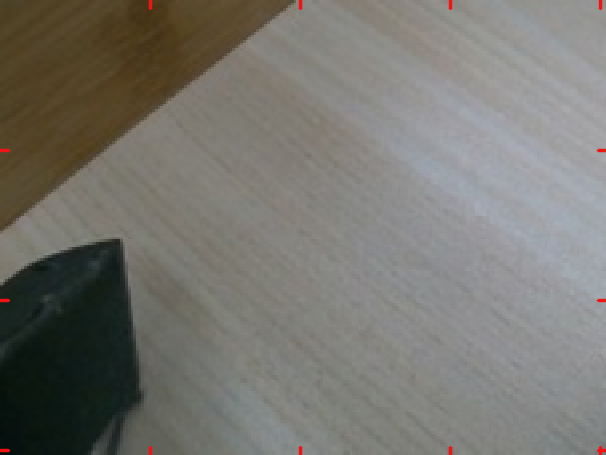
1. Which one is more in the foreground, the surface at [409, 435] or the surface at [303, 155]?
Of the surface at [409, 435] and the surface at [303, 155], the lower depth value goes to the surface at [409, 435].
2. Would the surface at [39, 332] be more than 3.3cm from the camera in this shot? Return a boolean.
true
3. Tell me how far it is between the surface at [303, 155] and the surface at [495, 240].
A straight line from the surface at [303, 155] to the surface at [495, 240] would be 3.7cm long.
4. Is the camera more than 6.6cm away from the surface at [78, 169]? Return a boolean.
true
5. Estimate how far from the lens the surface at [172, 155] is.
In camera coordinates, the surface at [172, 155] has a depth of 11.8cm.
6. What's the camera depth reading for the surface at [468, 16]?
In camera coordinates, the surface at [468, 16] has a depth of 12.6cm.
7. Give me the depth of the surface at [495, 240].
From the viewpoint of this photo, the surface at [495, 240] is 10.3cm away.
